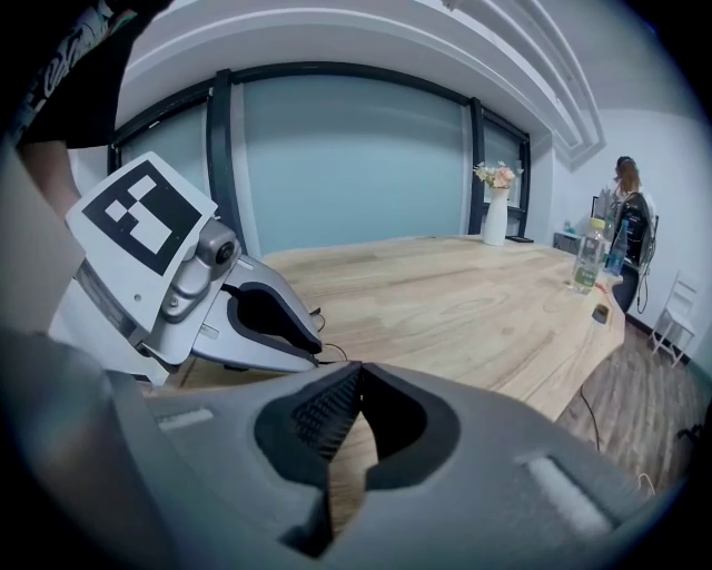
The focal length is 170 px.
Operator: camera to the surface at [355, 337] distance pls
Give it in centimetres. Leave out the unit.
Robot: 19.8
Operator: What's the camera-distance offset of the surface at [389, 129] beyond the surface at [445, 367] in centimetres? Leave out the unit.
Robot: 68.0
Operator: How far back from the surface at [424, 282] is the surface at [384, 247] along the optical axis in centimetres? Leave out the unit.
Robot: 28.1
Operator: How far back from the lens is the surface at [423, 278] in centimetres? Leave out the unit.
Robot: 34.0
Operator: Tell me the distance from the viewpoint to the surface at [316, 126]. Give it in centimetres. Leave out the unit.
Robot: 73.2
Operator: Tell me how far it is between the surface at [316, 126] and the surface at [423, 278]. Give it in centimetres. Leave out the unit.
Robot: 101.2
